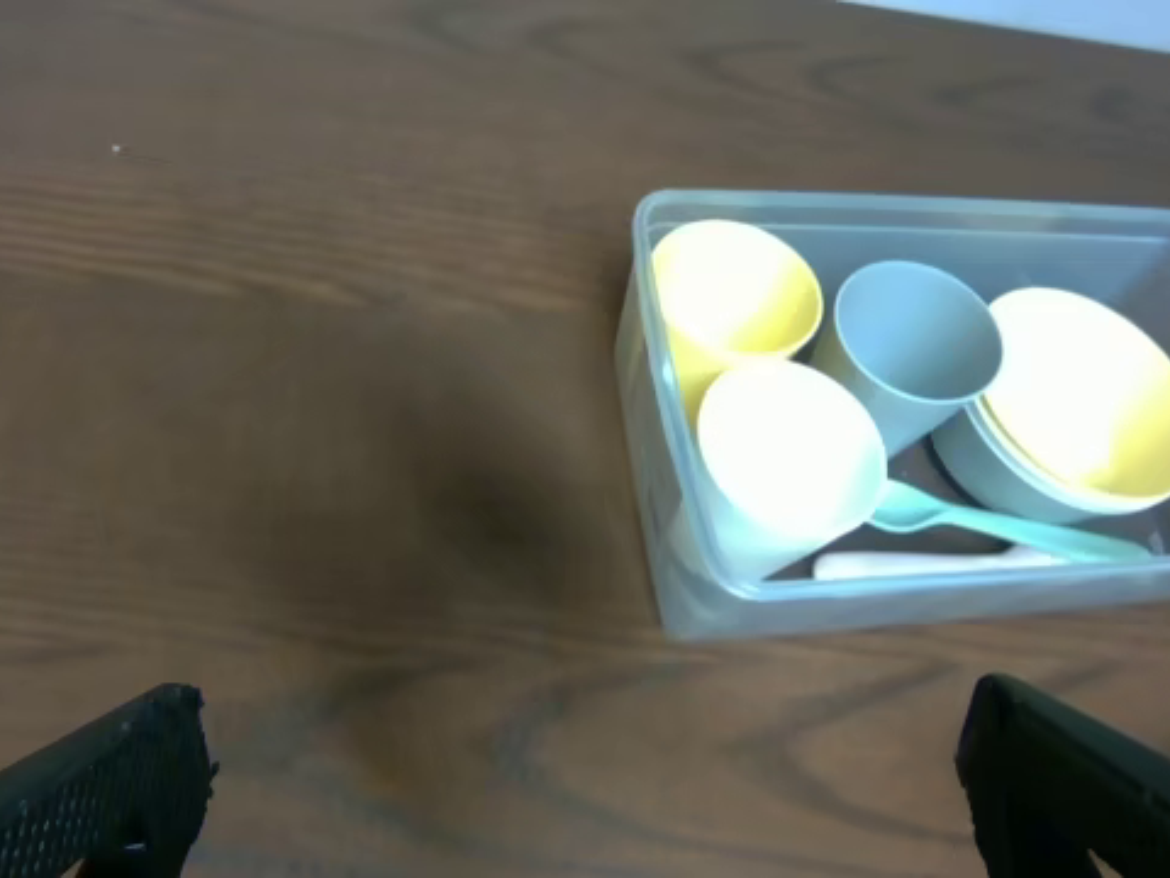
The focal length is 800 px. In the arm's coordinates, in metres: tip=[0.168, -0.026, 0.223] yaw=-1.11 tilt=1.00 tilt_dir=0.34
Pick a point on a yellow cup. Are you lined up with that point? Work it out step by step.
Yellow cup: pixel (739, 291)
Going straight down, the gripper lands at: (452, 843)
Error right in the image ~ 0.110 m
Error up in the image ~ 0.226 m
Image right, in the arm's axes = (cos(yaw), sin(yaw)) = (cos(-1.11), sin(-1.11)) = (0.445, -0.896)
Image up, in the arm's axes = (-sin(yaw), cos(yaw)) = (0.896, 0.445)
Move = error right * image right + error up * image up = 0.110 * (0.445, -0.896) + 0.226 * (0.896, 0.445) = (0.251, 0.002) m
Target = tip + move = (0.168, -0.026) + (0.251, 0.002) = (0.419, -0.024) m
Distance to move = sqrt(0.251**2 + 0.002**2) = 0.251 m
Lined up (within 0.02 m)? 0.251 >= 0.02, so no
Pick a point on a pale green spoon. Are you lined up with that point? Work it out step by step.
Pale green spoon: pixel (912, 510)
Going straight down, the gripper lands at: (452, 843)
Error right in the image ~ 0.211 m
Error up in the image ~ 0.148 m
Image right, in the arm's axes = (cos(yaw), sin(yaw)) = (cos(-1.11), sin(-1.11)) = (0.445, -0.896)
Image up, in the arm's axes = (-sin(yaw), cos(yaw)) = (0.896, 0.445)
Move = error right * image right + error up * image up = 0.211 * (0.445, -0.896) + 0.148 * (0.896, 0.445) = (0.227, -0.123) m
Target = tip + move = (0.168, -0.026) + (0.227, -0.123) = (0.395, -0.149) m
Distance to move = sqrt(0.227**2 + (-0.123)**2) = 0.258 m
Lined up (within 0.02 m)? 0.258 >= 0.02, so no
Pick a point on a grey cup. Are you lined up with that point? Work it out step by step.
Grey cup: pixel (912, 340)
Going straight down, the gripper lands at: (452, 843)
Error right in the image ~ 0.194 m
Error up in the image ~ 0.212 m
Image right, in the arm's axes = (cos(yaw), sin(yaw)) = (cos(-1.11), sin(-1.11)) = (0.445, -0.896)
Image up, in the arm's axes = (-sin(yaw), cos(yaw)) = (0.896, 0.445)
Move = error right * image right + error up * image up = 0.194 * (0.445, -0.896) + 0.212 * (0.896, 0.445) = (0.276, -0.079) m
Target = tip + move = (0.168, -0.026) + (0.276, -0.079) = (0.444, -0.105) m
Distance to move = sqrt(0.276**2 + (-0.079)**2) = 0.287 m
Lined up (within 0.02 m)? 0.287 >= 0.02, so no
